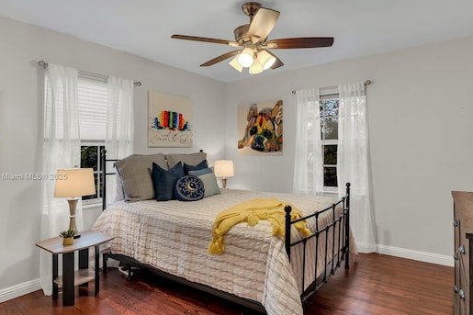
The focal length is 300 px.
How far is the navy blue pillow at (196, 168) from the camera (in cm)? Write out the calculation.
Opposite edges: (183, 169), (208, 165)
True size: about 32.2 cm
Apparent size = sqrt((208 - 183)^2 + (169 - 165)^2) = 25 px
Depth = focal length * true size / apparent size = 300 * 32.2 / 25 = 386.4 cm
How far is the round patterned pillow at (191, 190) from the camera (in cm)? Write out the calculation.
Opposite edges: (173, 190), (204, 190)
True size: about 35.0 cm
Apparent size = 204 - 173 = 31 px
Depth = focal length * true size / apparent size = 300 * 35.0 / 31 = 338.7 cm
